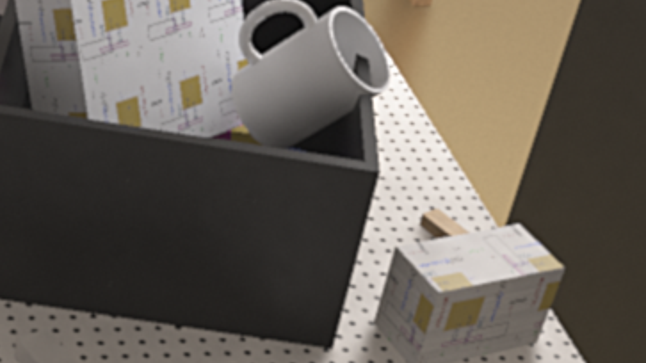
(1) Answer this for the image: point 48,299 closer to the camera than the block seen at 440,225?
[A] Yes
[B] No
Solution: [A]
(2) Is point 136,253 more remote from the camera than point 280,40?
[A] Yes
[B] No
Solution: [B]
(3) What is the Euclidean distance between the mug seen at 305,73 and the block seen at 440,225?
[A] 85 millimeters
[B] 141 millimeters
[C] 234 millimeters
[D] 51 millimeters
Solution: [C]
